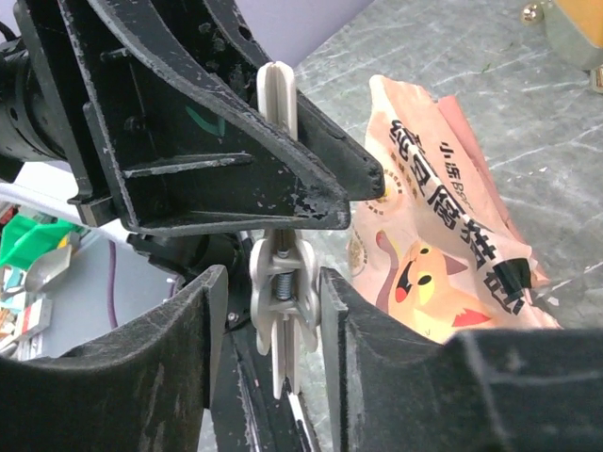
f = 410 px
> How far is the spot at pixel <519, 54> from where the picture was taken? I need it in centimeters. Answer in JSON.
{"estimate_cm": 46.3}
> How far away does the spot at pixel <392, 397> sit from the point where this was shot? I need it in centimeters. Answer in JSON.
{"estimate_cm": 5.0}
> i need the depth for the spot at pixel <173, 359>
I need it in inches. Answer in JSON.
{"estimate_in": 3.1}
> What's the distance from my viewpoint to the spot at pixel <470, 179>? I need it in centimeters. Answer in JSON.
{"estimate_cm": 32.6}
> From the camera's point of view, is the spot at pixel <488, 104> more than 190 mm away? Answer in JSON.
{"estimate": true}
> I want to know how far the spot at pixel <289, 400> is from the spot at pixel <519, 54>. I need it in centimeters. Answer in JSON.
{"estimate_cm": 46.2}
